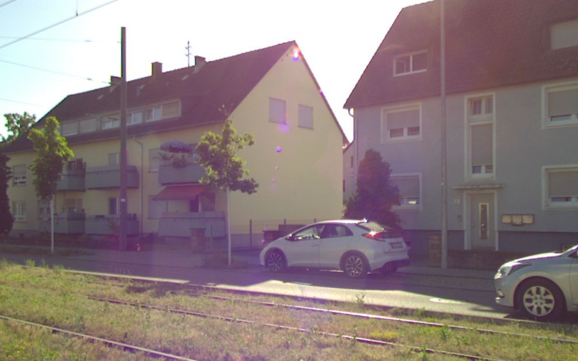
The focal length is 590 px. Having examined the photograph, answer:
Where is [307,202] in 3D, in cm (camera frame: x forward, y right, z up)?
(3682, 109, -134)

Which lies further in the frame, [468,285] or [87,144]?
[87,144]

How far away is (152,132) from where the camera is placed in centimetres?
3513

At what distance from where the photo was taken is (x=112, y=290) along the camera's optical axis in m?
12.8

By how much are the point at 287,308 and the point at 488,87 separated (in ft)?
50.7

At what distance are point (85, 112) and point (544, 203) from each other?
35.6 metres

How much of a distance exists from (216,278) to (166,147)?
62.2 feet

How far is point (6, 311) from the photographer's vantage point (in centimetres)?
936

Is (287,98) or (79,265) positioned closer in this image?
(79,265)

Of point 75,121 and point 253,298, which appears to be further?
point 75,121

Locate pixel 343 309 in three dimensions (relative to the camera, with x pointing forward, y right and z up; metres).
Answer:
(9.48, 0.85, -2.01)

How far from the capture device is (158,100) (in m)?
40.1

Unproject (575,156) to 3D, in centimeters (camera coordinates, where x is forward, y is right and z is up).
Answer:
(2076, 973, 76)

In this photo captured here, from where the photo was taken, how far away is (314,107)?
124 ft

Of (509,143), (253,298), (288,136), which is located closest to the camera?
(253,298)

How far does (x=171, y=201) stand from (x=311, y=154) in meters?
10.1

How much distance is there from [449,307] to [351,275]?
4.33 m

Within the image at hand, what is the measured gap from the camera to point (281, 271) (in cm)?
1628

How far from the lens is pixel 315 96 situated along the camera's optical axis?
37.9 metres

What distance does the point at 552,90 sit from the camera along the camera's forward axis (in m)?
21.4

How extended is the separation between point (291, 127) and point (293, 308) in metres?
26.4

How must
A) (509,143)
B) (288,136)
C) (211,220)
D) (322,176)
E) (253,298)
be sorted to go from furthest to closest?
(322,176) → (288,136) → (211,220) → (509,143) → (253,298)

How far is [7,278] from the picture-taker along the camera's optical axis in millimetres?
14536
